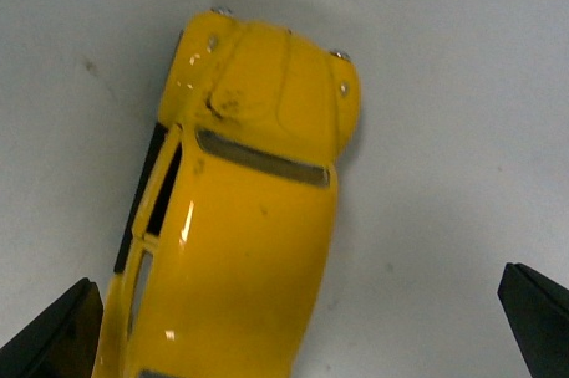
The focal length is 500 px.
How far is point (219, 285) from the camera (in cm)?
9.4
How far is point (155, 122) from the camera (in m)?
0.125
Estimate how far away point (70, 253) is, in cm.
12.0
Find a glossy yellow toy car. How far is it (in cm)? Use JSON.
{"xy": [212, 292], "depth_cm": 9.3}
